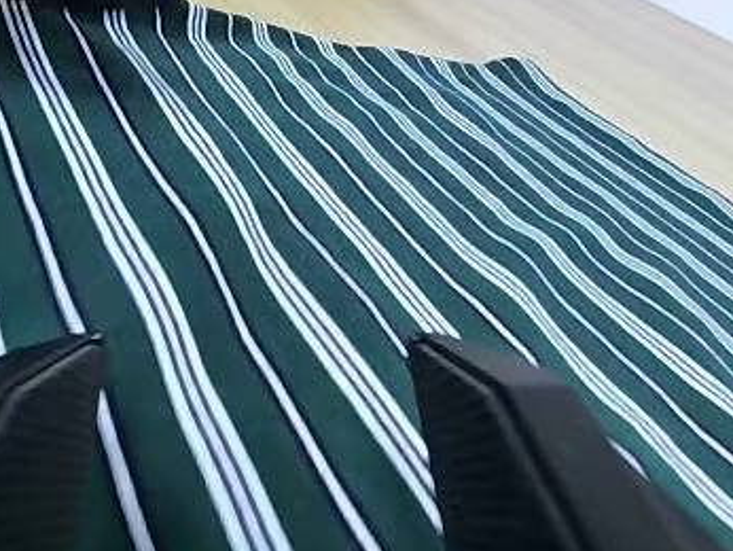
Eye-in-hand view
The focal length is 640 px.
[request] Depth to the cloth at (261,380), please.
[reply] 15.0 cm.
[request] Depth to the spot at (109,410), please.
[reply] 12.7 cm.
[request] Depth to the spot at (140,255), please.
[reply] 16.6 cm.
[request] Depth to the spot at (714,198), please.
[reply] 37.7 cm.
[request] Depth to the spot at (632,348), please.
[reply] 22.9 cm.
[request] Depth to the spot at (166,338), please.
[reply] 14.8 cm.
